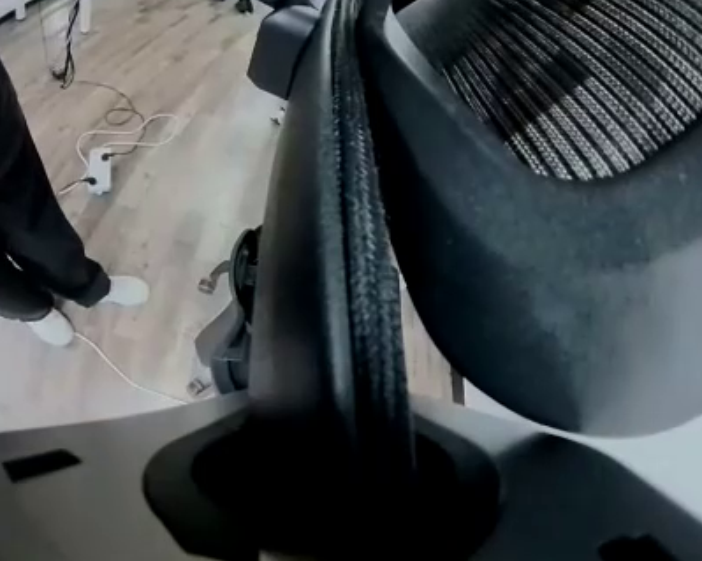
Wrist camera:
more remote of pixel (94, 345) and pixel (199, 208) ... pixel (199, 208)
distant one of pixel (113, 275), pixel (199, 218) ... pixel (199, 218)
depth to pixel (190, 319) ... 44 inches
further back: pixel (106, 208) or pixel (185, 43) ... pixel (185, 43)
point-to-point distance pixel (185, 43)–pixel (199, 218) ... 79 inches
